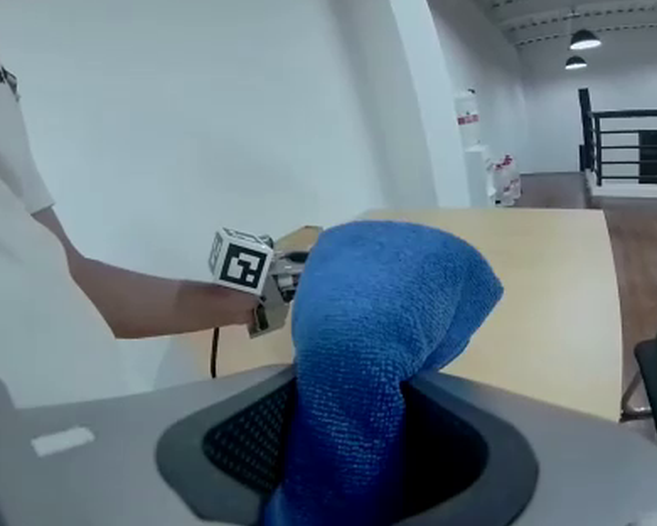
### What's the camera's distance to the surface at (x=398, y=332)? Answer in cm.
8.9

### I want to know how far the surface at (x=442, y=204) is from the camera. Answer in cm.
130.1

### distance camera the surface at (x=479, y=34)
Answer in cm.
212.2

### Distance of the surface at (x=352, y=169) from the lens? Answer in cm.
114.9

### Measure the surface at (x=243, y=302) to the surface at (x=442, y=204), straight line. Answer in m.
1.260

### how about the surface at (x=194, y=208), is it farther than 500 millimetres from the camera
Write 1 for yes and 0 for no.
1

